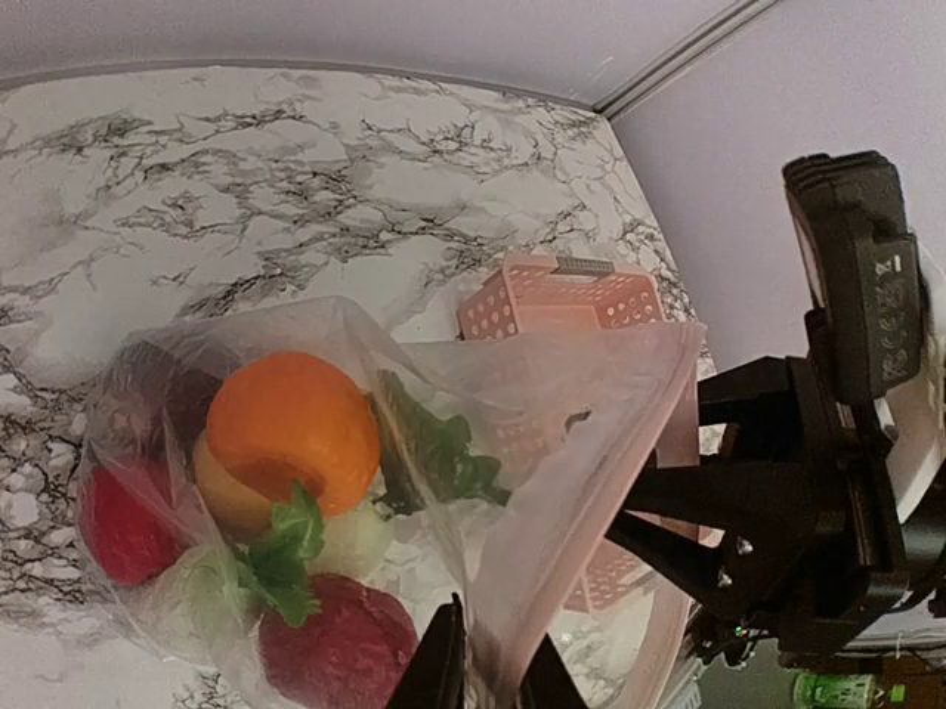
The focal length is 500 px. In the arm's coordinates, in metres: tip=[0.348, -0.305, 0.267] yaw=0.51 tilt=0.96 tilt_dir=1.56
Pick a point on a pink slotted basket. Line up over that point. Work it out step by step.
Pink slotted basket: pixel (540, 294)
Where the gripper would land: (262, 559)
Error right in the picture: about 0.224 m
Error up in the picture: about 0.243 m
Picture right, in the arm's axes = (cos(yaw), sin(yaw)) = (cos(0.51), sin(0.51)) = (0.873, 0.488)
Picture up, in the arm's axes = (-sin(yaw), cos(yaw)) = (-0.488, 0.873)
Move = error right * picture right + error up * picture up = 0.224 * (0.873, 0.488) + 0.243 * (-0.488, 0.873) = (0.077, 0.321) m
Target = tip + move = (0.348, -0.305) + (0.077, 0.321) = (0.425, 0.016) m
Distance to move = sqrt(0.077^2 + 0.321^2) = 0.330 m
Lined up before the move (within 0.02 m)? 0.330 >= 0.02, so no
